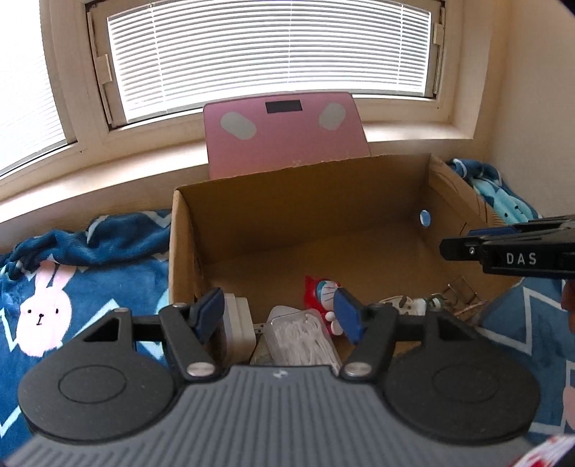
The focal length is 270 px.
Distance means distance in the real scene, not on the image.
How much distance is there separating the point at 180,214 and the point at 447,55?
64.3cm

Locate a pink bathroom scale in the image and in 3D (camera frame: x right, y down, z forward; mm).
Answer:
(284, 132), at (7, -149, 402)

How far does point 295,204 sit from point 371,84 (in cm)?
36.1

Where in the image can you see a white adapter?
[235, 327]

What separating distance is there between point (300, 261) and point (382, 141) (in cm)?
27.4

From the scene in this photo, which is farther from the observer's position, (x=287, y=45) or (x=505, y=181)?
(x=505, y=181)

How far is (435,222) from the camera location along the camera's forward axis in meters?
0.34

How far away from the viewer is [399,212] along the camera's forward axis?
0.38 meters

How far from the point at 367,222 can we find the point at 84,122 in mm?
524

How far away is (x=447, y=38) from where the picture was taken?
40.3 centimetres

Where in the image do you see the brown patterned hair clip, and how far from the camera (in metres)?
(463, 298), 0.294 metres

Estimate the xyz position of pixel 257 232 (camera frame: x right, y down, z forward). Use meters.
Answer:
(-0.028, 0.007, 0.339)

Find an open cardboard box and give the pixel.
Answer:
(294, 201)

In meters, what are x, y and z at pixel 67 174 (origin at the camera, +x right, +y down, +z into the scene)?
(-0.431, -0.109, 0.411)

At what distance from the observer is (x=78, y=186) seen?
37.5 cm

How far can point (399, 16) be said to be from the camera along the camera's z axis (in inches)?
15.09

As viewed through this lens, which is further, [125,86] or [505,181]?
[505,181]

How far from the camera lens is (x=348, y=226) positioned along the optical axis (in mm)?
378

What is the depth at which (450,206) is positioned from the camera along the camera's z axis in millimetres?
307

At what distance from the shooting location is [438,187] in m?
0.32

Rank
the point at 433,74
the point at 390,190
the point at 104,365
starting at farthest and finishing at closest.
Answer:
the point at 433,74
the point at 390,190
the point at 104,365
